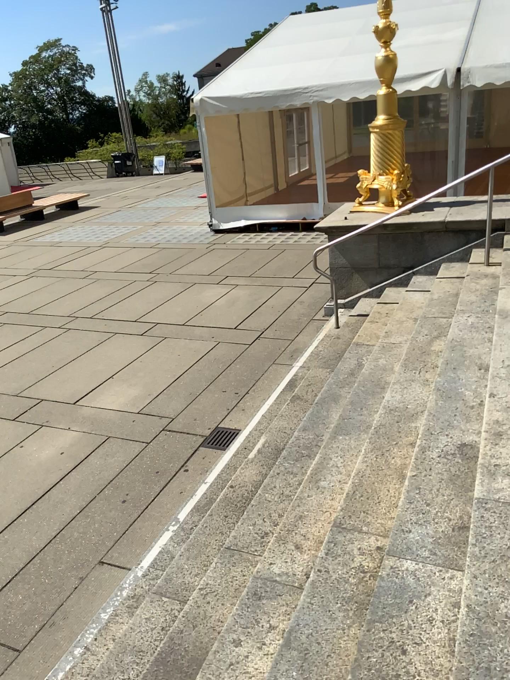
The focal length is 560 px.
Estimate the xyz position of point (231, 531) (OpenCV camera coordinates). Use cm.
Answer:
(-12, 108, 307)

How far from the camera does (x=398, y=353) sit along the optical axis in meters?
4.32

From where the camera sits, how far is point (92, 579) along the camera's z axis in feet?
10.8

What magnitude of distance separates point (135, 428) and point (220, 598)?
263 cm

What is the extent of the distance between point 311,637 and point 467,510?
0.81 m

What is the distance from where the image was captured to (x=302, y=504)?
2.96 metres

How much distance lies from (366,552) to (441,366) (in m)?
1.71

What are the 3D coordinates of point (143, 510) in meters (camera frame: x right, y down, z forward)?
(-0.75, 1.21, 3.85)

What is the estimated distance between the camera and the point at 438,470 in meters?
2.59

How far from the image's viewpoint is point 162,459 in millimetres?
4441

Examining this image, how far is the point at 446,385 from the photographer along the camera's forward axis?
340cm

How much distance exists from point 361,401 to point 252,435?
92cm

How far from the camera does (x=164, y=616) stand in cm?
264

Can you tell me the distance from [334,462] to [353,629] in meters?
1.23

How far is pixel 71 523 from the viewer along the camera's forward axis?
151 inches

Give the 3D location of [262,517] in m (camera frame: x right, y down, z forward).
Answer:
(0.05, 1.00, 3.05)

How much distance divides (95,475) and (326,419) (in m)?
1.85

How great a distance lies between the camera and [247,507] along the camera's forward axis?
3.25 metres
